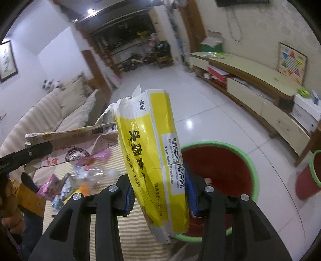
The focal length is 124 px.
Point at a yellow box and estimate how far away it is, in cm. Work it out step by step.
Pixel: (154, 158)
Opposite edges: (126, 172), (182, 157)
Size in the image = √((182 - 126)² + (172 - 157)²) = 58 px
Actual size ≈ 4.2 cm
Depth = focal length × actual size / size in the image = 124 × 4.2 / 58 = 9.0 cm
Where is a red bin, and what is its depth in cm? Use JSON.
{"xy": [218, 168], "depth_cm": 32.6}
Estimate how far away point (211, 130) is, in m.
0.936
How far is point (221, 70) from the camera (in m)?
1.061
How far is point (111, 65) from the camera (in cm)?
297.6
